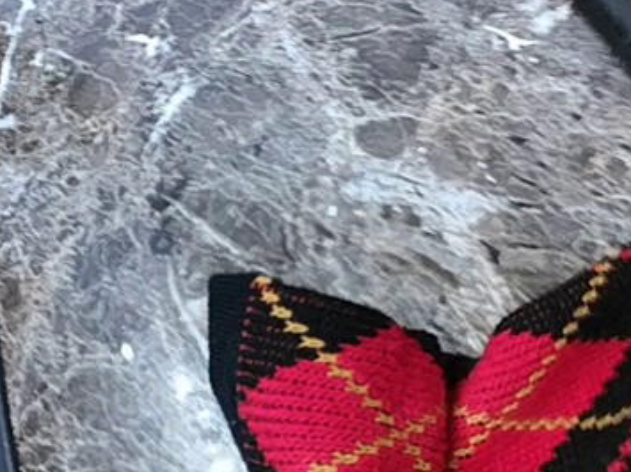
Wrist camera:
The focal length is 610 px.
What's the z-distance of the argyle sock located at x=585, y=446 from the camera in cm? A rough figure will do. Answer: 10 cm
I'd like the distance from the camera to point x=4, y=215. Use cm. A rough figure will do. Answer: 20 cm
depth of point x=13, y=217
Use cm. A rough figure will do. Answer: 20 cm
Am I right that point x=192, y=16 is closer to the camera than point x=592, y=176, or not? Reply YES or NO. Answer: NO
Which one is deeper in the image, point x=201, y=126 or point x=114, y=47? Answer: point x=114, y=47
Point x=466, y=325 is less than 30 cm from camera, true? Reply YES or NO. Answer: YES
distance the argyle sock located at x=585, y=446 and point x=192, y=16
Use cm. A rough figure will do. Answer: 21 cm
